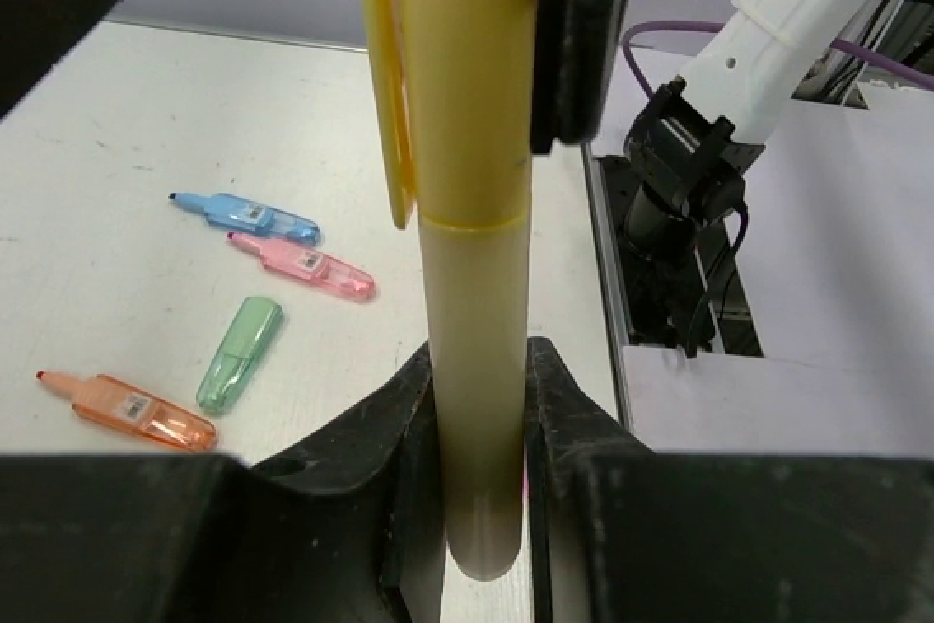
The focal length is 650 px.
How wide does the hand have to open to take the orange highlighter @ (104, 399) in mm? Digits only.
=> 26
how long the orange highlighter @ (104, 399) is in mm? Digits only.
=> 119
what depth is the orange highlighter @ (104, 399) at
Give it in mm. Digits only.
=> 385
